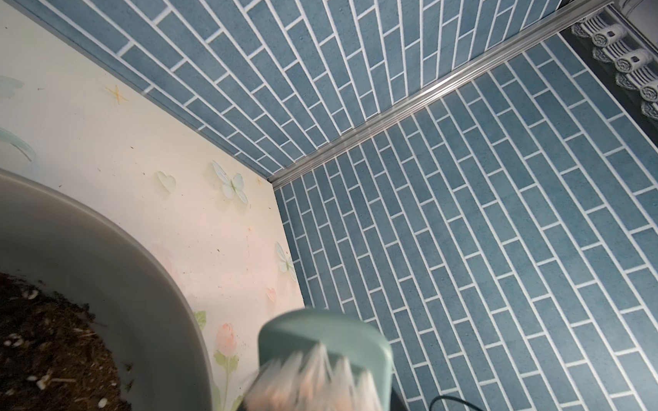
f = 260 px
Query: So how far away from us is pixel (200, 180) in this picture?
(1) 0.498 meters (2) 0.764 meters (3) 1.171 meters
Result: 1
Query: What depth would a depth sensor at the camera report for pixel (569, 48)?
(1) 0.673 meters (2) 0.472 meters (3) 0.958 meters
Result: 1
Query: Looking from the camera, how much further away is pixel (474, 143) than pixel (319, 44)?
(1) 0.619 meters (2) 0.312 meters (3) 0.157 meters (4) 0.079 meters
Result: 3
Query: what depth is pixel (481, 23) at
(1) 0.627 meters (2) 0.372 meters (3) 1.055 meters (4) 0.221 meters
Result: 1
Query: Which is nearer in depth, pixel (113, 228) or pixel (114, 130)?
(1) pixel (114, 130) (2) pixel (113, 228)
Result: 2
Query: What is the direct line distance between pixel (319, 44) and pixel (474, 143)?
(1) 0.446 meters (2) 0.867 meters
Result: 1
